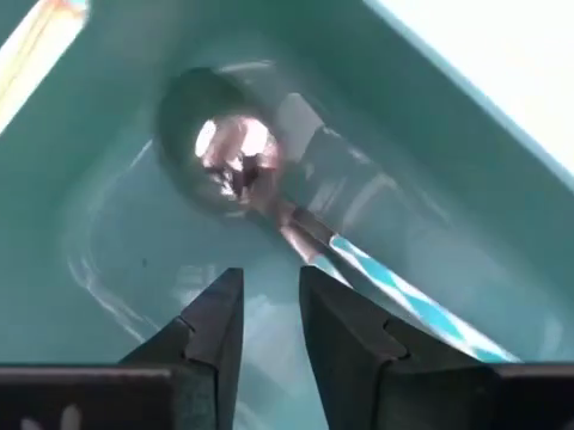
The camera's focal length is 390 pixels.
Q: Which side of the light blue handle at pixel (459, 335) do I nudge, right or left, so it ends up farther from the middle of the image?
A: left
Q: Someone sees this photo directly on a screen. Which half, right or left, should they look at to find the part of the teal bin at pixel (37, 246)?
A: left
